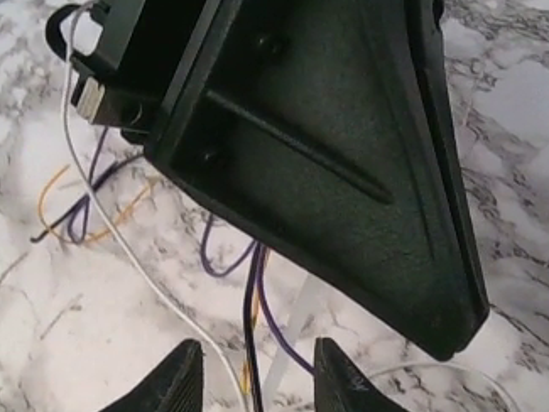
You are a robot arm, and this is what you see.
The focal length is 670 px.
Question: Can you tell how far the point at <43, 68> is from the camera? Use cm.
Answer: approx. 49.7 cm

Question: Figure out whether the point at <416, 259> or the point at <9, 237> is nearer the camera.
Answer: the point at <416, 259>

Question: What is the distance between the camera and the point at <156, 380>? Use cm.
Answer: approx. 11.4 cm

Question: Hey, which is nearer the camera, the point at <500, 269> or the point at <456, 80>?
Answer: the point at <500, 269>

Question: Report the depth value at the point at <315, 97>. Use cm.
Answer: approx. 15.3 cm

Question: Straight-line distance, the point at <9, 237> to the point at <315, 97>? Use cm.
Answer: approx. 27.1 cm

